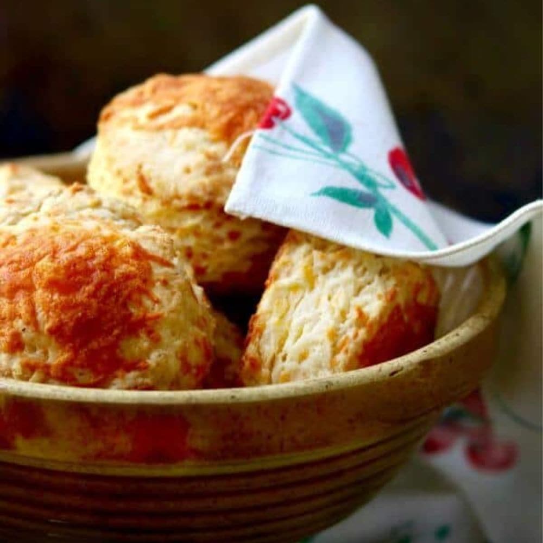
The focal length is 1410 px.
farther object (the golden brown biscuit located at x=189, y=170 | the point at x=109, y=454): golden brown biscuit located at x=189, y=170
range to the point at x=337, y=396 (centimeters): 39
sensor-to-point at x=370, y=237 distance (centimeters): 43
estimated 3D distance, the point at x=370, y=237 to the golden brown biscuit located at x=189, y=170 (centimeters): 6
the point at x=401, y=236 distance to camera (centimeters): 44
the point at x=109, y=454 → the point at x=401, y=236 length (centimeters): 12
